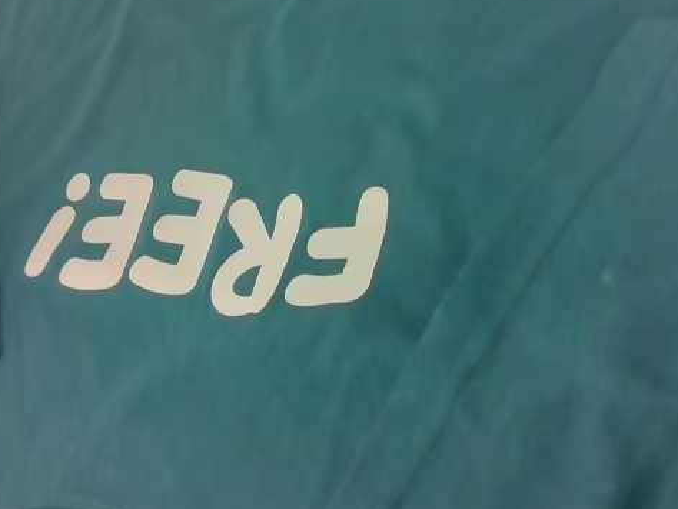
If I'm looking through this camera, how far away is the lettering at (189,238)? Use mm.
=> 328 mm
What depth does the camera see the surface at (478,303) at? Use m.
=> 0.261 m
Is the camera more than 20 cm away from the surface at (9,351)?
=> Yes
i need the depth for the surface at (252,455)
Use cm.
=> 27.8 cm
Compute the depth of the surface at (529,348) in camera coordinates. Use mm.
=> 248 mm
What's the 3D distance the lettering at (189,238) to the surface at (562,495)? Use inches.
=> 6.6 in
